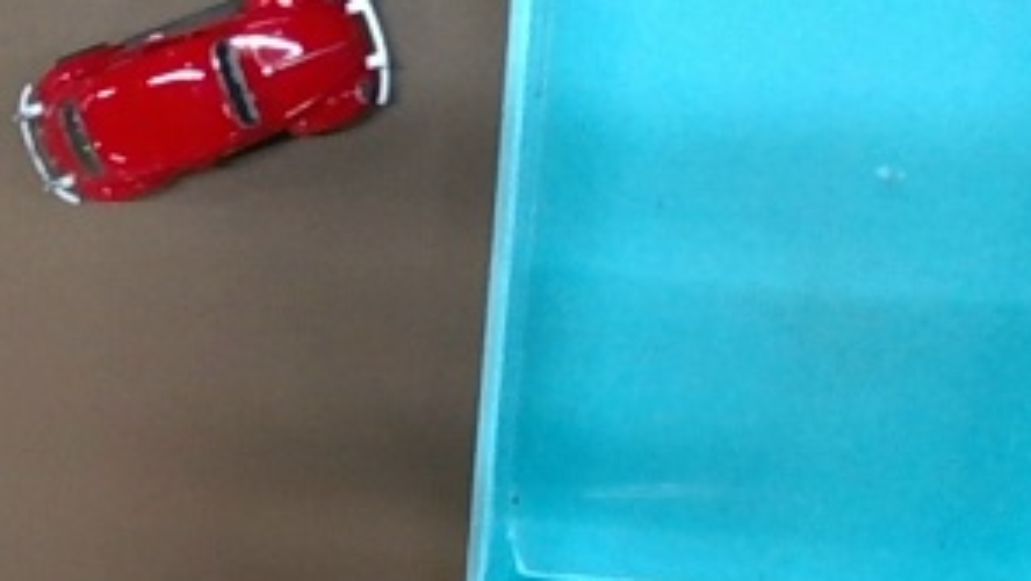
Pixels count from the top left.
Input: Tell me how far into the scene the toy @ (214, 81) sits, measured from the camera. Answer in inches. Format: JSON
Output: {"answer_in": 15.7}
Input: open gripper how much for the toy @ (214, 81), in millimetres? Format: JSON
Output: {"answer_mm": 40}
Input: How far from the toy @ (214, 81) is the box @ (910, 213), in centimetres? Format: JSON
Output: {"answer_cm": 21.9}
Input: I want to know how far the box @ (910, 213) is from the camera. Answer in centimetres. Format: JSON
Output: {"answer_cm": 42.0}
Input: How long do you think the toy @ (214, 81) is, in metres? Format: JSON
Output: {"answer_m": 0.115}
